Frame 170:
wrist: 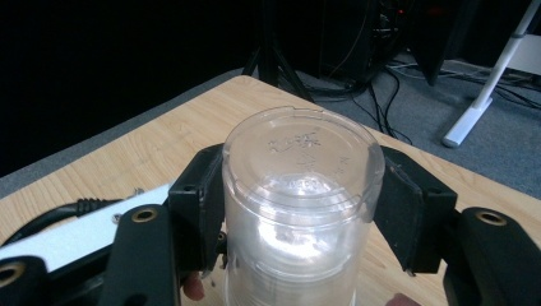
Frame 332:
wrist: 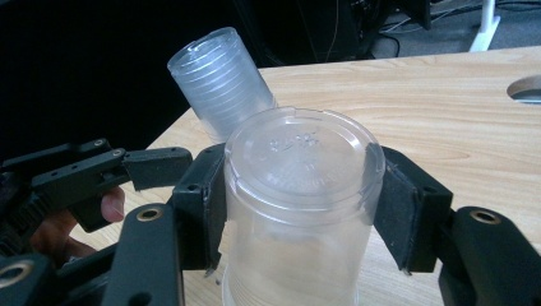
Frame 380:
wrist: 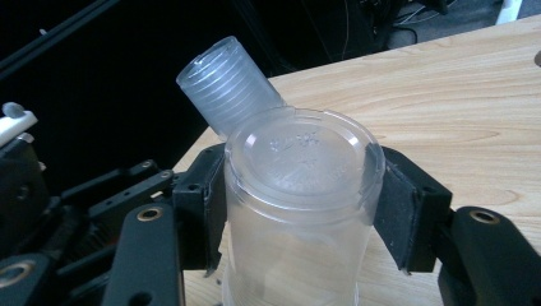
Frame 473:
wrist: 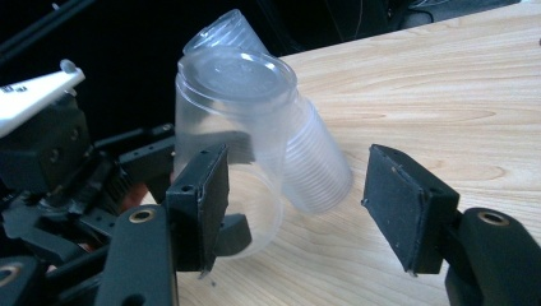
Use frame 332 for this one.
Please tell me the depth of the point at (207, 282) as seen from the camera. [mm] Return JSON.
{"result_mm": 266}
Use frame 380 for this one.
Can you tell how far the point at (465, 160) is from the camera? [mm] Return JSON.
{"result_mm": 236}
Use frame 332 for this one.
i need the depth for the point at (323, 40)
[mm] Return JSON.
{"result_mm": 1556}
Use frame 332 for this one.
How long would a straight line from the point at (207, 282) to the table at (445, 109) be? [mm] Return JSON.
{"result_mm": 311}
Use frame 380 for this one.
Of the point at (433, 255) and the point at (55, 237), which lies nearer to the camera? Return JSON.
{"result": "point at (433, 255)"}
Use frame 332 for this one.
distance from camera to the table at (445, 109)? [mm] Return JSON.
{"result_mm": 306}
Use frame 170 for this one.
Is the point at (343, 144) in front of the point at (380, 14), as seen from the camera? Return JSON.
{"result": true}
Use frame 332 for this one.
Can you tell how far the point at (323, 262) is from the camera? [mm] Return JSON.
{"result_mm": 82}
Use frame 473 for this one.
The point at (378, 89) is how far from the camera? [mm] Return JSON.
{"result_mm": 354}
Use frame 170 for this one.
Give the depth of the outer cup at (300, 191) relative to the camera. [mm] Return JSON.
{"result_mm": 78}
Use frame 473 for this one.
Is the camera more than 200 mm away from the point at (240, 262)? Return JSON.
{"result": true}
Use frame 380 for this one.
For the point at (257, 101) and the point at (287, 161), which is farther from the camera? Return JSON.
{"result": "point at (257, 101)"}
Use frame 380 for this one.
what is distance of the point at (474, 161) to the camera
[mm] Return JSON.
{"result_mm": 231}
